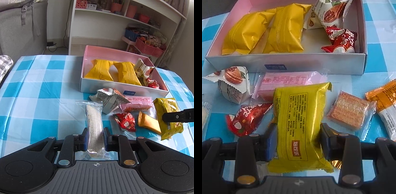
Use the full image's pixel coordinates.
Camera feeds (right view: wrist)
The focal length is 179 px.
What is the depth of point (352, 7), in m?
0.307
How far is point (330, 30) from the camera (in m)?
0.248
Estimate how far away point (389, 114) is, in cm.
19.4
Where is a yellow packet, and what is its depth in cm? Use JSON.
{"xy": [300, 122], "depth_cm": 13.3}
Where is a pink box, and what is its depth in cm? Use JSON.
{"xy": [285, 64], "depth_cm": 24.7}
